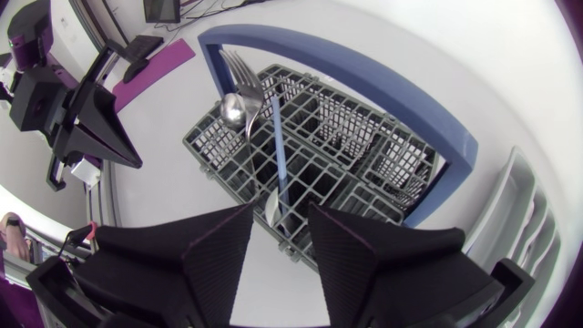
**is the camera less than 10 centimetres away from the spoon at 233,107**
nope

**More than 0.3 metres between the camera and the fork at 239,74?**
nope

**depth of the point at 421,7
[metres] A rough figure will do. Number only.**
0.38

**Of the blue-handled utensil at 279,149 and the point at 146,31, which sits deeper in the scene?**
point at 146,31

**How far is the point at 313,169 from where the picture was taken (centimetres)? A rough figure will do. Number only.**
17

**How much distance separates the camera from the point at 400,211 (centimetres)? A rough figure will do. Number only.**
13

